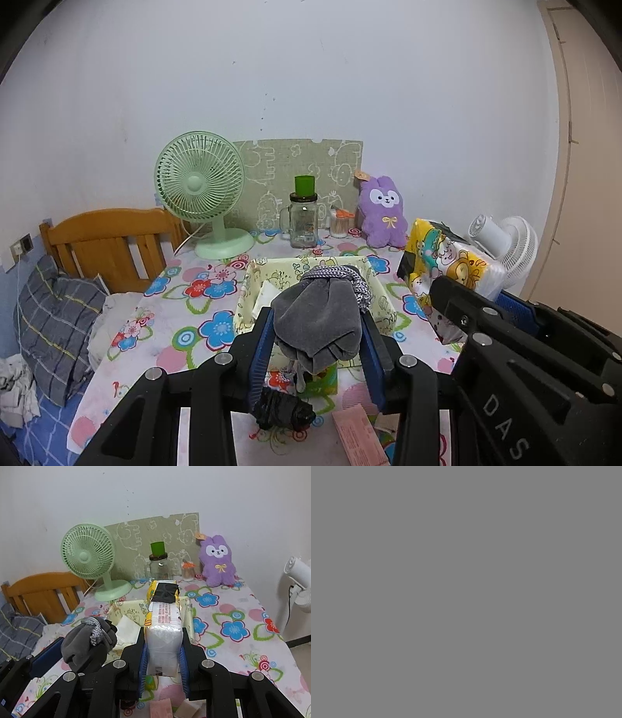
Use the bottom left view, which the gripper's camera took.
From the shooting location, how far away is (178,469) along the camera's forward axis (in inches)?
21.47

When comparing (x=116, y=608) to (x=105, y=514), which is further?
(x=105, y=514)

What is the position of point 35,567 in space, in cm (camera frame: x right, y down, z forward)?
(-77.1, -15.5, 83.8)

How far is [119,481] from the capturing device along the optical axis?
591 mm

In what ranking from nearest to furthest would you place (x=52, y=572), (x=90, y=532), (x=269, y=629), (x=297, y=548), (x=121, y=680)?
(x=121, y=680)
(x=269, y=629)
(x=90, y=532)
(x=297, y=548)
(x=52, y=572)

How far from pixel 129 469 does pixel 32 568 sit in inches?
32.69

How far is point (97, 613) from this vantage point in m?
0.58

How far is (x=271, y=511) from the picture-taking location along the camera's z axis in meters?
0.56

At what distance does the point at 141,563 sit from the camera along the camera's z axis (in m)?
0.77

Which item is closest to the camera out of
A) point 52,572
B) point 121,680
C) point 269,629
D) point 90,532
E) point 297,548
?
point 121,680

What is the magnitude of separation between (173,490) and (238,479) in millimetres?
299

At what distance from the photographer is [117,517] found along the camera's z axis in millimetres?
674

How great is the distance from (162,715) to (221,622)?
295mm

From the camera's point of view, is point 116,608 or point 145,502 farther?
point 145,502

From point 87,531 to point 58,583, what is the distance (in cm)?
50.0

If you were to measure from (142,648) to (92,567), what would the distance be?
1.732 ft

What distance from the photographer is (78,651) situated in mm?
120

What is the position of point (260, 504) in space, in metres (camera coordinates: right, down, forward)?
(0.474, -0.403, 0.557)

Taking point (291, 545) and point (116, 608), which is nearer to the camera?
point (116, 608)

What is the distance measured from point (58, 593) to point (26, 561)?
13.39 inches

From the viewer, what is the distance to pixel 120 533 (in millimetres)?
711

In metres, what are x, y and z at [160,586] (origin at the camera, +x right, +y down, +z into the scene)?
(0.005, -0.005, 0.138)

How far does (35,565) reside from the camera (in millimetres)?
832
